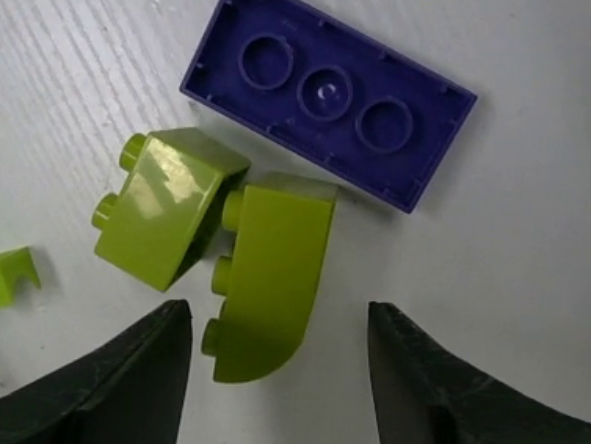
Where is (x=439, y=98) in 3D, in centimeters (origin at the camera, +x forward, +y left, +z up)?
(14.5, -3.4, 2.9)

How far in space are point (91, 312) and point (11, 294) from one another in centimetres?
2.3

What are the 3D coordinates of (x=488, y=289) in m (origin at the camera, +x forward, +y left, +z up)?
(0.161, -0.051, -0.018)

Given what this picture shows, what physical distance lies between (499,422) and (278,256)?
0.069m

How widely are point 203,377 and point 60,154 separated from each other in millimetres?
74

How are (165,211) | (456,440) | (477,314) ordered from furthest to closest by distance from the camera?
(477,314)
(165,211)
(456,440)

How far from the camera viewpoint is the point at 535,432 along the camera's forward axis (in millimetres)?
70

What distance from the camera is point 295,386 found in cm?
17.3

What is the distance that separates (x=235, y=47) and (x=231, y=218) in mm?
43

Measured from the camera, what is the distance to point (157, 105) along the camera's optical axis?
163 mm

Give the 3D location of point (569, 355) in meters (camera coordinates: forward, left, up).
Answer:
(0.161, -0.073, -0.036)

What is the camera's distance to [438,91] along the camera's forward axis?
0.145 m

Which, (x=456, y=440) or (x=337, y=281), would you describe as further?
(x=337, y=281)

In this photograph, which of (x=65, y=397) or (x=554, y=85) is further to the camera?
(x=554, y=85)

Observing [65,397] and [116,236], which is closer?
[65,397]

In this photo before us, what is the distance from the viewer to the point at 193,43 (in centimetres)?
15.9

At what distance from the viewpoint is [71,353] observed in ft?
0.589

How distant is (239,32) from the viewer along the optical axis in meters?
0.148

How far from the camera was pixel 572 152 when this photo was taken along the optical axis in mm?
152

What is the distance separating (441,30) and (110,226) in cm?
9.1

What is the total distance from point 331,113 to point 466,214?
0.143ft

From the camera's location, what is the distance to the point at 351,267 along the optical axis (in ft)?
0.539

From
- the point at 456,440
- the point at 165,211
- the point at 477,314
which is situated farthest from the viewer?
the point at 477,314
